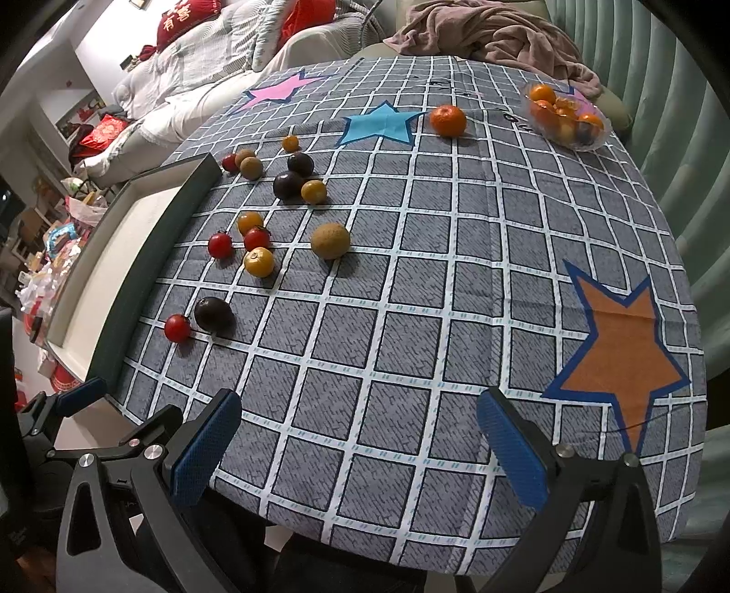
Compare the depth of the dark plum and the mandarin; which is closer to the camera?
A: the dark plum
B: the mandarin
A
The brown kiwi width?
A: 0.6 cm
B: 1.7 cm
C: 1.0 cm
D: 2.7 cm
D
how far is it the red tomato at x=177, y=328 to the mandarin at x=447, y=120
A: 20.0 cm
B: 31.1 cm
B
